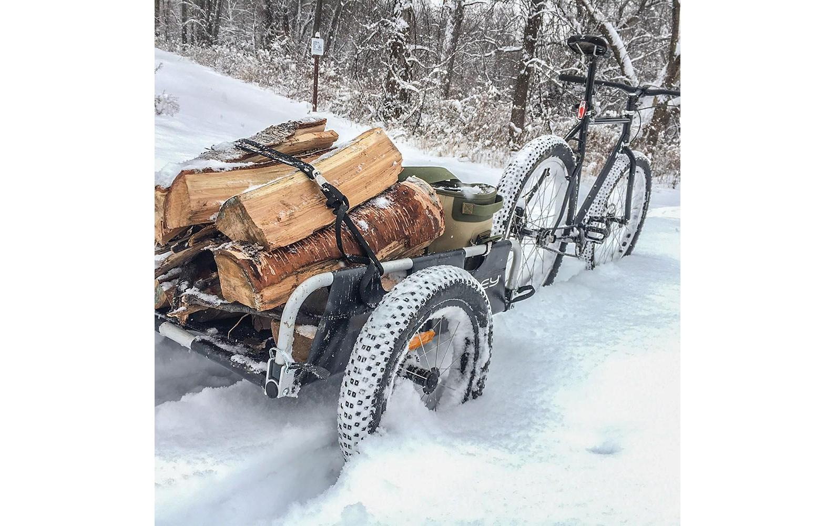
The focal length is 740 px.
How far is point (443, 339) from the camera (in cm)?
180.5
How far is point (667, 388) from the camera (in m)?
1.896
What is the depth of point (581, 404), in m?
1.869
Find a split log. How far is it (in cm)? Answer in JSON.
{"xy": [321, 251], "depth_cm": 161.6}
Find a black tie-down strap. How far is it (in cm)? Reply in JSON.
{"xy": [342, 215], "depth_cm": 156.8}
